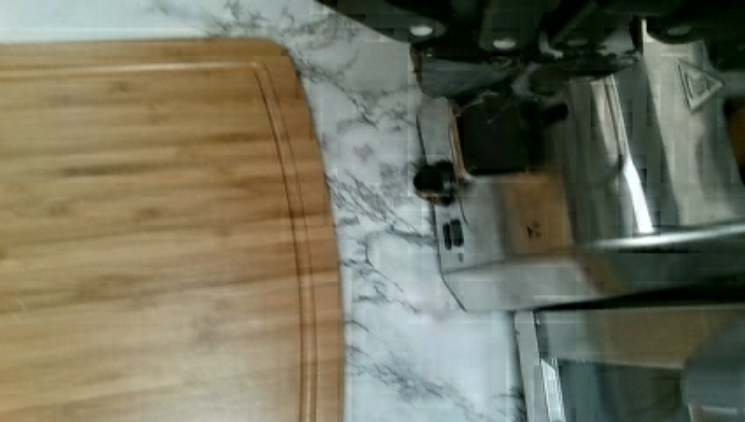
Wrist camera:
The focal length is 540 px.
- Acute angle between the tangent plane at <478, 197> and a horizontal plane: 90 degrees
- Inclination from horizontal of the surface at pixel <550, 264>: 78 degrees
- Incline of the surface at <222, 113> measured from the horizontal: 1 degree
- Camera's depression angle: 75 degrees
